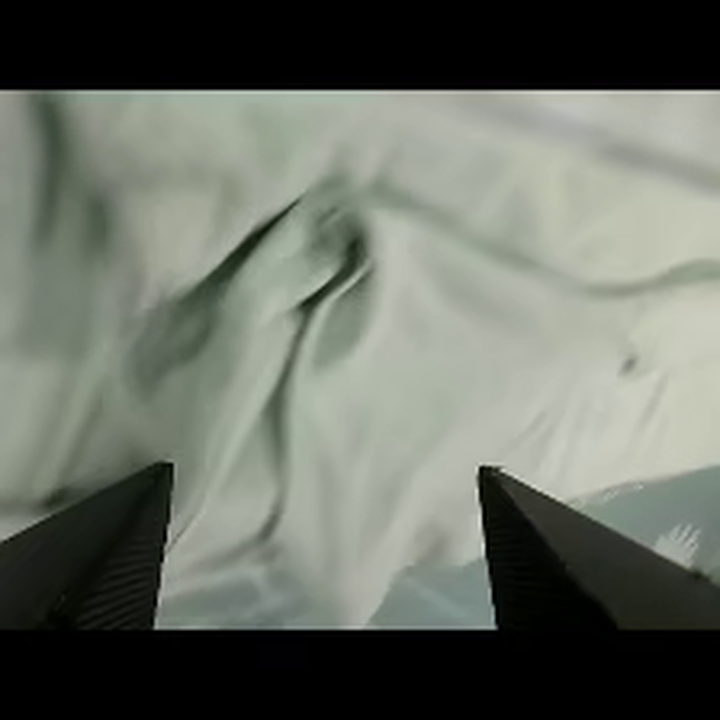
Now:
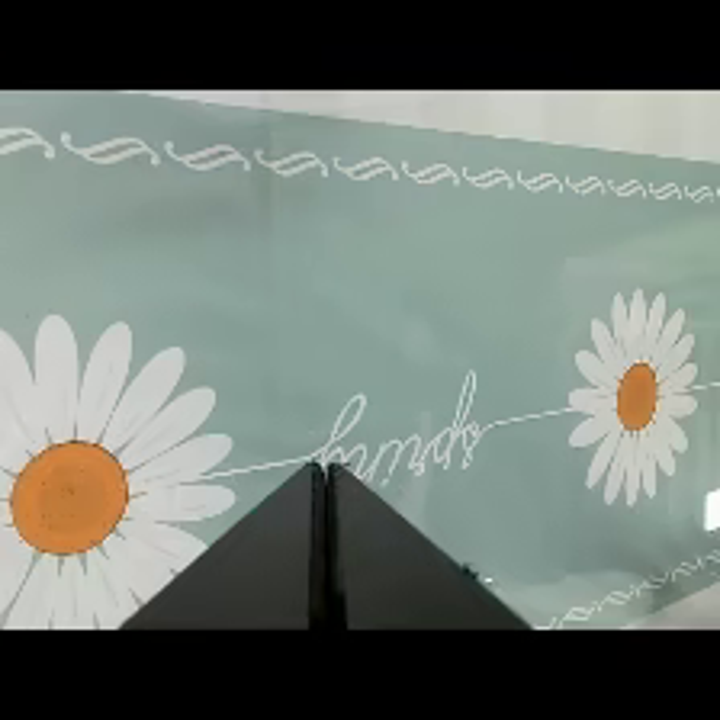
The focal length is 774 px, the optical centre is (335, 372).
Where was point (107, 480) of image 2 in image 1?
out of view
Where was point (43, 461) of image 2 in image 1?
out of view
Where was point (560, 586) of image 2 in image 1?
out of view
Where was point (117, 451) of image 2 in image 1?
out of view
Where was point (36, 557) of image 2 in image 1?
out of view
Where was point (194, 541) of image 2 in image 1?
out of view
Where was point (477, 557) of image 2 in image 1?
out of view
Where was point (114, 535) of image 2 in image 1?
out of view
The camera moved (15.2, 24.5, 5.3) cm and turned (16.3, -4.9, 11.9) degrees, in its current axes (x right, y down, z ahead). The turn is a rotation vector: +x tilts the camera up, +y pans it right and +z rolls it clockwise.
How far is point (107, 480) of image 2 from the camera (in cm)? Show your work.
Match in image 1: out of view, so can't triangulate
Depth ≈ 26.0 cm
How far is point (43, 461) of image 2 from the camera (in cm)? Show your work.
Match in image 1: out of view, so can't triangulate
Depth ≈ 24.7 cm
